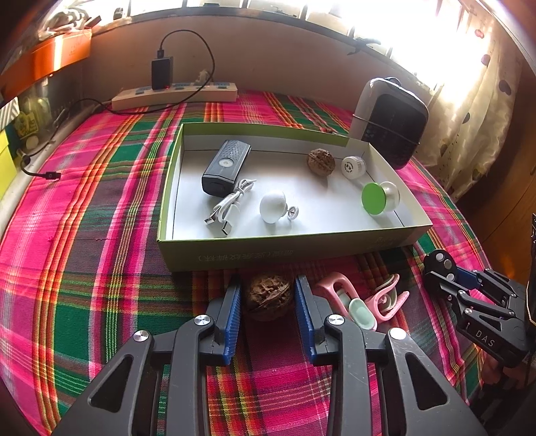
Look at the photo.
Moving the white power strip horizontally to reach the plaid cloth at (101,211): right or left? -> left
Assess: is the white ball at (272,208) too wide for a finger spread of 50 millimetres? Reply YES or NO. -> NO
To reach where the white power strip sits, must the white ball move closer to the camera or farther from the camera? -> farther
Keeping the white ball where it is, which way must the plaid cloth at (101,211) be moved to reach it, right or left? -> right
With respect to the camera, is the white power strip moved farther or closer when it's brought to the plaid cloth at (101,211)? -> closer
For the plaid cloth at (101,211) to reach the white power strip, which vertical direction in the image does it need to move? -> up
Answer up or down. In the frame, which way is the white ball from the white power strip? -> down
